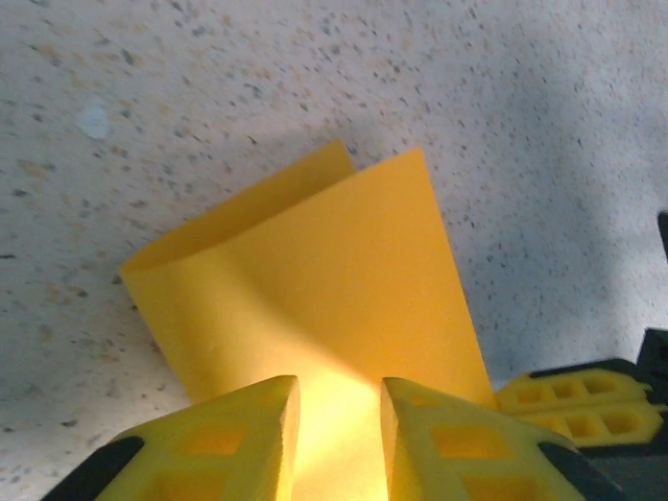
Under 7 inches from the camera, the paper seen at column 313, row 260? Yes
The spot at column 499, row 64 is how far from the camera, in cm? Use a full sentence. Looking through the camera, the spot at column 499, row 64 is about 19.7 centimetres away.
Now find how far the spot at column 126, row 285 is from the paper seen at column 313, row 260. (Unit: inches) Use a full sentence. Between the paper seen at column 313, row 260 and the spot at column 126, row 285, the distance is 2.0 inches.
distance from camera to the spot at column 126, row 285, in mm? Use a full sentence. The depth of the spot at column 126, row 285 is 107 millimetres.
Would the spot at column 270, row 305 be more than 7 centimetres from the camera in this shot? Yes
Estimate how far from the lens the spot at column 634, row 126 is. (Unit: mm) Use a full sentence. In this image, the depth of the spot at column 634, row 126 is roughly 288 millimetres.
